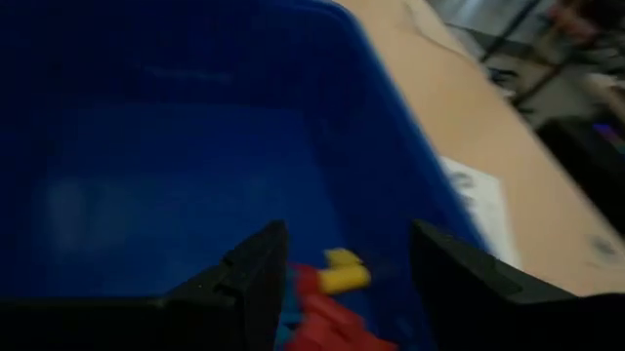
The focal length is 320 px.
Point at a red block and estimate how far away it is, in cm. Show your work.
Location: (348, 322)
Edges: (305, 296), (361, 333)
Size in pixels = √((361 − 305)² + (333 − 296)²) = 67 px
Real size ≈ 8.2 cm
Depth = focal length × real size / size in pixels = 320 × 8.2 / 67 = 39.2 cm
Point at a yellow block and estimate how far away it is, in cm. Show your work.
Location: (342, 279)
Edges: (319, 283), (369, 275)
Size in pixels = √((369 − 319)² + (283 − 275)²) = 51 px
Real size ≈ 7.0 cm
Depth = focal length × real size / size in pixels = 320 × 7.0 / 51 = 43.9 cm
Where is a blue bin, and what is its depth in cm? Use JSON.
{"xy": [207, 118], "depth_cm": 51.1}
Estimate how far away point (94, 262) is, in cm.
34.3
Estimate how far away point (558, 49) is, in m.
2.630
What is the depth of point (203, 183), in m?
0.446
